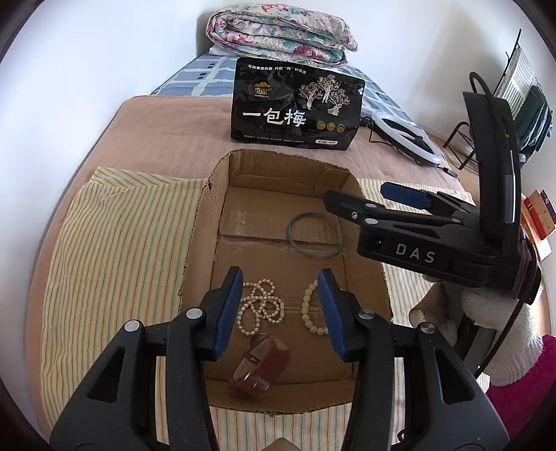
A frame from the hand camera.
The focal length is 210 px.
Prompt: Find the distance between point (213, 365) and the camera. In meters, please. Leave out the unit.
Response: 0.16

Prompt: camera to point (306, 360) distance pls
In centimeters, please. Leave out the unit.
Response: 18

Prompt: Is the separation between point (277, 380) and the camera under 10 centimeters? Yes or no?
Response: No.

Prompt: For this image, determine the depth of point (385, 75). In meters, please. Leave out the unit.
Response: 1.26

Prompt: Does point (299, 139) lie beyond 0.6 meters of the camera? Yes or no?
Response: No.

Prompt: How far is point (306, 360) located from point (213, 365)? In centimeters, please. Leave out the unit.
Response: 9

